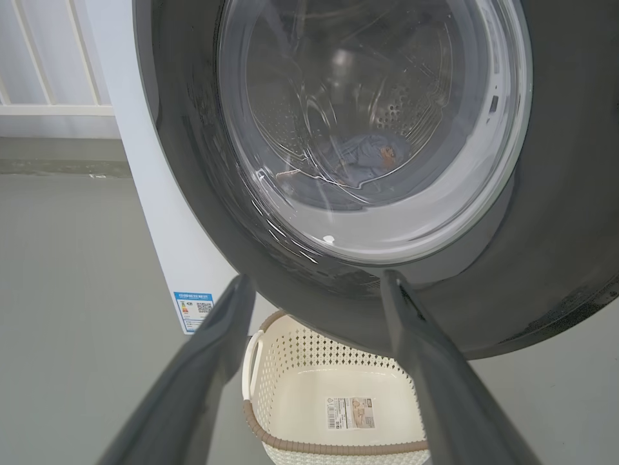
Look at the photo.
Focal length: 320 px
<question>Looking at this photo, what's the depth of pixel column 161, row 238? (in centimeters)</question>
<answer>47.5 cm</answer>
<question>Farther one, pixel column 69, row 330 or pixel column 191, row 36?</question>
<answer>pixel column 69, row 330</answer>
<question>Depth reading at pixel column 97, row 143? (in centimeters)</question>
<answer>115.1 cm</answer>
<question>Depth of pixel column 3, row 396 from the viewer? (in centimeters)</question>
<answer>50.4 cm</answer>
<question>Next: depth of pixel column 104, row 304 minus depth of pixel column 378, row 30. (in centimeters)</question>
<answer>33.2 cm</answer>
